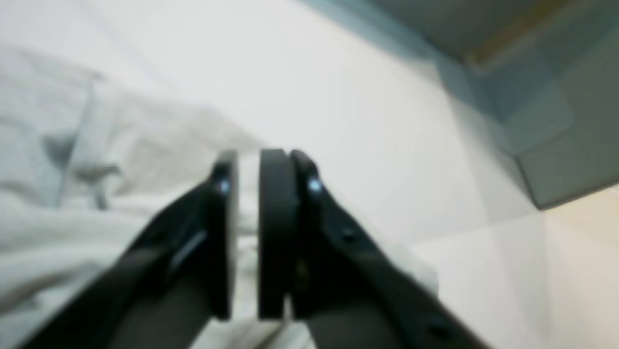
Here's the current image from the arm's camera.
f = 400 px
1. At what distance from the camera does the table near <290, 41> appear?
[a] 18.8 in
[b] 9.2 in
[c] 13.2 in
[d] 26.8 in
a
2. Is the surface at <455, 166> nearer the camera than the surface at <143, 126> is?
[a] No
[b] Yes
a
3. Depth of the surface at <18, 80> from the viewer?
[a] 5.4 in
[b] 9.7 in
b
4. Which one is more in the foreground, the surface at <251, 116> or the surface at <280, 60>?
[a] the surface at <280, 60>
[b] the surface at <251, 116>
b
5. Tell me how far into the scene the surface at <563, 103> sits, measured from the camera.
[a] 17.3 in
[b] 28.1 in
b
